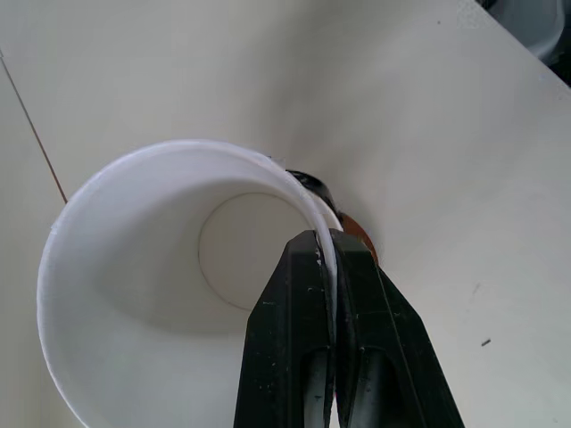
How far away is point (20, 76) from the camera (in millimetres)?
360

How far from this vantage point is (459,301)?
0.23 meters

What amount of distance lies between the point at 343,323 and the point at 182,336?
0.07 m

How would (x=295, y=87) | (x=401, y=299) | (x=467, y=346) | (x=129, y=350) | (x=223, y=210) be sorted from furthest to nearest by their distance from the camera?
(x=295, y=87) > (x=467, y=346) > (x=223, y=210) > (x=129, y=350) > (x=401, y=299)

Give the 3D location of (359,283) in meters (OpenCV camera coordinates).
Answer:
(0.015, 0.013, 0.069)

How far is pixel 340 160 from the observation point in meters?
0.26

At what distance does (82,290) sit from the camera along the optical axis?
8.8 centimetres

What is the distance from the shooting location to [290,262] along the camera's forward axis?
0.238ft

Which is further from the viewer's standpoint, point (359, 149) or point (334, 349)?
point (359, 149)

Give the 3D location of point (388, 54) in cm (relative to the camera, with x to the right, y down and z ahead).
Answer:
(8.0, -12.4, 27.0)

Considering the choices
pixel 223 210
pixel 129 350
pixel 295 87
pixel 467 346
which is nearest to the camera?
pixel 129 350

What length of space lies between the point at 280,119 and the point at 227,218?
157 mm

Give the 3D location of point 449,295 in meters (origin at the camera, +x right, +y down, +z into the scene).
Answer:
(0.109, 0.054, 0.234)

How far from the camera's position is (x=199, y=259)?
0.492 feet

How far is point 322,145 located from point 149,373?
0.20 metres

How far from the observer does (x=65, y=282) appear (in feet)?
0.27

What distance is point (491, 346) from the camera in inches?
8.83

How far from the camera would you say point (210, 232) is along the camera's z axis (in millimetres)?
148

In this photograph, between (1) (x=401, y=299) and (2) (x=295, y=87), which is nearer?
(1) (x=401, y=299)

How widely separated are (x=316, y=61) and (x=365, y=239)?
5.82 inches

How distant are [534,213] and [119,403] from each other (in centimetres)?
25.8

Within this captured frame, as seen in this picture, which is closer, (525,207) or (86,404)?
(86,404)

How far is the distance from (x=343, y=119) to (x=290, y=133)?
42mm
